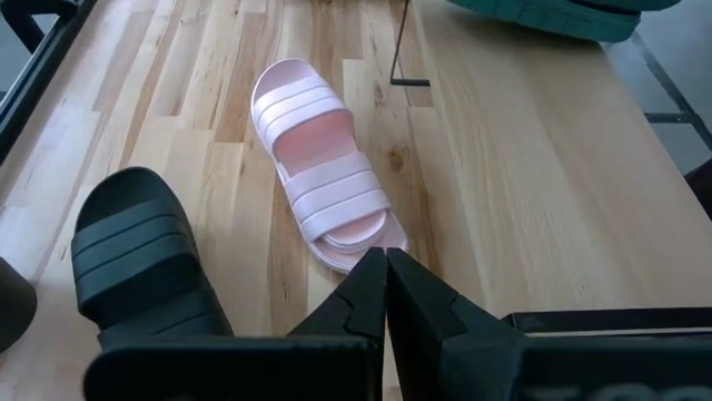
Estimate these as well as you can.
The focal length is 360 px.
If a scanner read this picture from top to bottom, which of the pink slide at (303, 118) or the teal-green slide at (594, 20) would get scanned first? The teal-green slide
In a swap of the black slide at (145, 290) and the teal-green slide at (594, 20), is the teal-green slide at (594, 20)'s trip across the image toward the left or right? Left
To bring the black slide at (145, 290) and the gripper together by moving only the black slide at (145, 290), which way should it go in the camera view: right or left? Right
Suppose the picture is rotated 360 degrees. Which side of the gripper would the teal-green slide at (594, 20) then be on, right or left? Right
